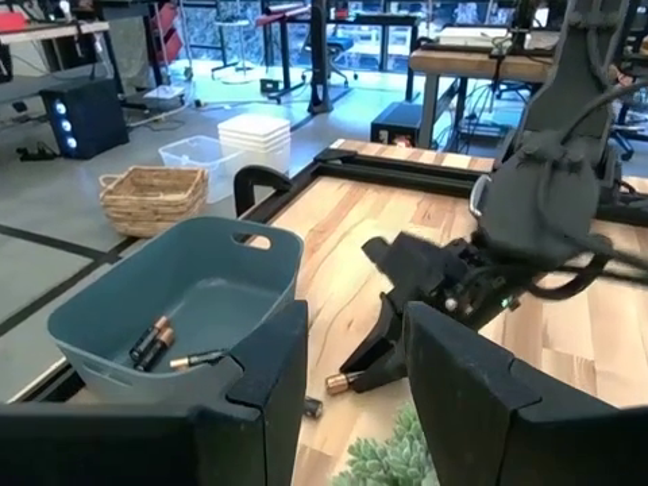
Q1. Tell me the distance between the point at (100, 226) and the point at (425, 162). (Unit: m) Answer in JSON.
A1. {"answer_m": 2.18}

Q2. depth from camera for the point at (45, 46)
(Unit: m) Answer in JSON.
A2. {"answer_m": 3.41}

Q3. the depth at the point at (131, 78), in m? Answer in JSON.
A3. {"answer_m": 4.33}

